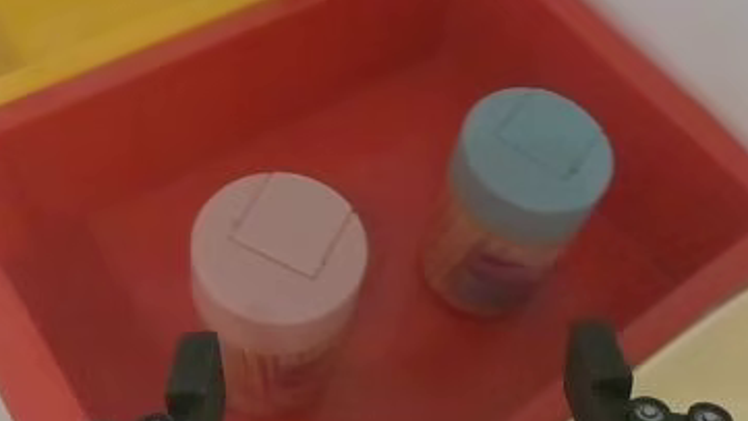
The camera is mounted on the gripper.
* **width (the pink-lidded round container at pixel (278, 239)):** 2 inches
